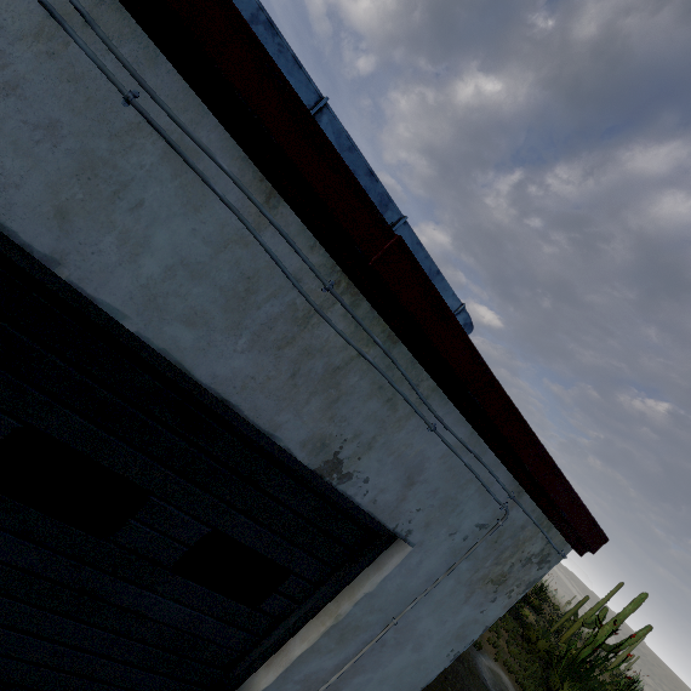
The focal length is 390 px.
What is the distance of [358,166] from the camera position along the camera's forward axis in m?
2.77

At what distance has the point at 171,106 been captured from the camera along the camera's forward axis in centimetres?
129

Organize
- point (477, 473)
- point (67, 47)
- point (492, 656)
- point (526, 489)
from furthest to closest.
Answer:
point (492, 656), point (526, 489), point (477, 473), point (67, 47)

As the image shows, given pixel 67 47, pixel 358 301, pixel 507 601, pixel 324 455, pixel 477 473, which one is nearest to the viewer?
pixel 67 47

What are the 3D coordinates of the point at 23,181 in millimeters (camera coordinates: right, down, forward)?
(-1053, -538, 1231)

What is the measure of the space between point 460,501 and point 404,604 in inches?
34.5

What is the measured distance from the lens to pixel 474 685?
1255 cm

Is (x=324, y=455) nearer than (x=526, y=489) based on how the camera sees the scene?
Yes

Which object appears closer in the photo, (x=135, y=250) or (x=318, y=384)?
(x=135, y=250)

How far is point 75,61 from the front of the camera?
1169mm

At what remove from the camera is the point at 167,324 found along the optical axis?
5.07 ft

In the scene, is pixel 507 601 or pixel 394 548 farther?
pixel 507 601

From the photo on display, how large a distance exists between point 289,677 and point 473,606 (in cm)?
143

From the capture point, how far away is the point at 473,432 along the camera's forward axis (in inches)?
92.6

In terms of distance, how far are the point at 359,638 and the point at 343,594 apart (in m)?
0.37

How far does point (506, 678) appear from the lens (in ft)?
54.0

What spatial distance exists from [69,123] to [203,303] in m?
0.72

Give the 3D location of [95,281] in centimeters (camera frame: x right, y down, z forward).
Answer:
(-92, -24, 140)

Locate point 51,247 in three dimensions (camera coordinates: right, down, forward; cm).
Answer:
(-103, -34, 132)

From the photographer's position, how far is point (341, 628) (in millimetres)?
2601

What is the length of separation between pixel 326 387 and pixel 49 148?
1.39m

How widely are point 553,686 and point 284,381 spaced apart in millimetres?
25446

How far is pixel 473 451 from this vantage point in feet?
7.82
